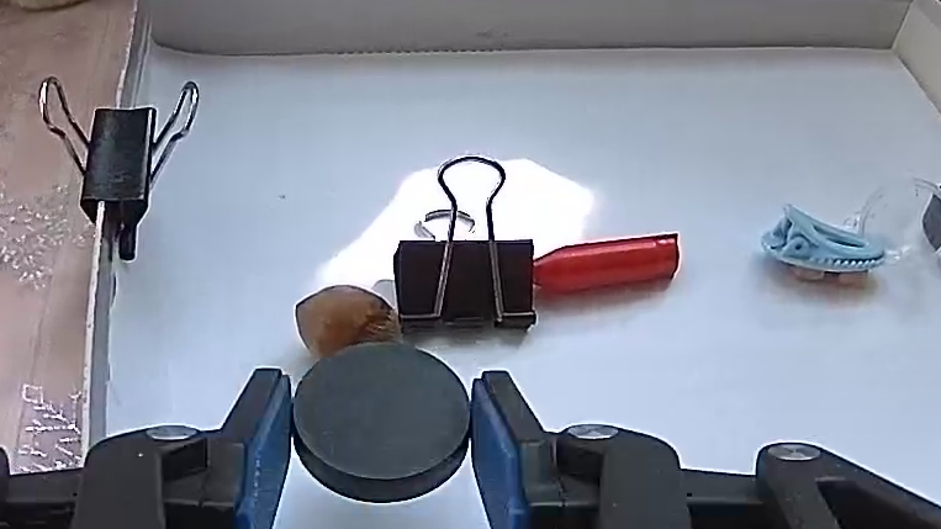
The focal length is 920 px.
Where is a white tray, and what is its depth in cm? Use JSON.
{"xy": [516, 84], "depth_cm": 29.6}
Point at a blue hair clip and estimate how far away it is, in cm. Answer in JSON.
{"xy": [818, 244], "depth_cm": 23.5}
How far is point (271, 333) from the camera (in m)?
0.213
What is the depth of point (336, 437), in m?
0.146
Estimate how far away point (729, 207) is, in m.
0.260
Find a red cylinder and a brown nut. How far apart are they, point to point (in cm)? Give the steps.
Red cylinder: at (608, 263), depth ≈ 22.8 cm
Brown nut: at (339, 318), depth ≈ 19.9 cm
Offset across the image ≈ 6.7 cm
Depth offset = 22.8 − 19.9 = 2.9 cm
Distance = √(offset across the image² + depth offset²) = √(6.7² + 2.9²) = 7.3 cm
